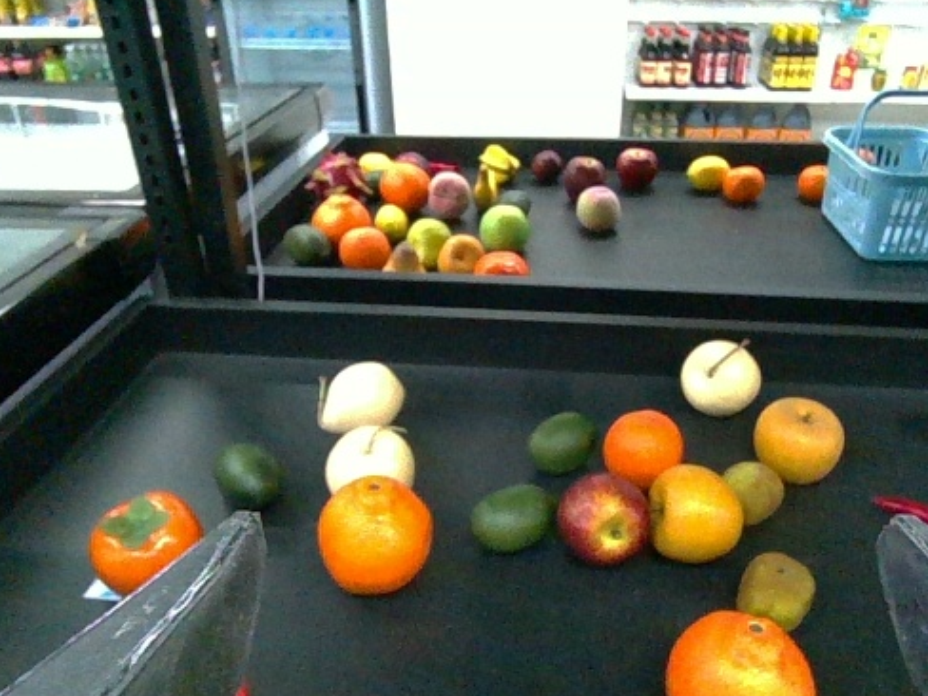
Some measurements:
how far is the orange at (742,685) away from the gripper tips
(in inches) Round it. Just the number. 17
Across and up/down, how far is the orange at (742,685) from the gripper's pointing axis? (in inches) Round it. 6 right and 13 down
